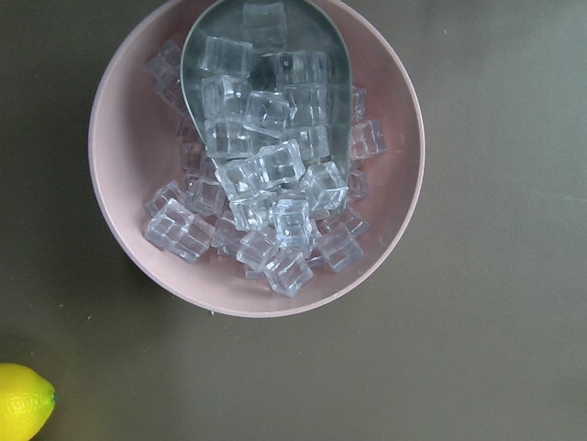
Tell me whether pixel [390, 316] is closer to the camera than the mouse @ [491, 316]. I can't see the mouse here.
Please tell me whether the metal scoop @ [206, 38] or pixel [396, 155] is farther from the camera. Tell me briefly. It would be pixel [396, 155].
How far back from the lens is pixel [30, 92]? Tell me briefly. The depth is 322mm.
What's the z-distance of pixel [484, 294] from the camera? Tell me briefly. 389mm or so.
